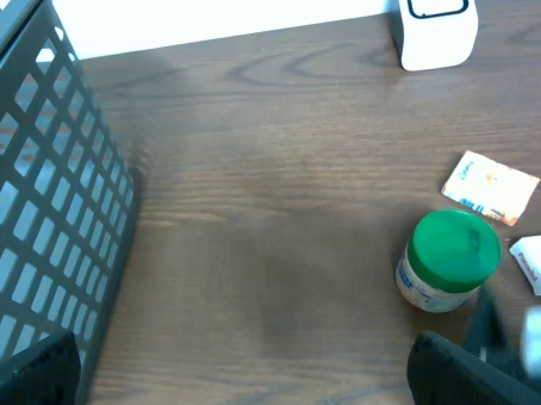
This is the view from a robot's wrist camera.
(1) So is the green-lidded jar seen at (448, 262) left of the fingers, or right of them? Tell me briefly.
Solution: Right, as far as I can tell.
(2) From the fingertips, how far forward (along the gripper axis) is the green-lidded jar seen at (448, 262) in millimetres? Tell me briefly.
Solution: Close to 187mm.
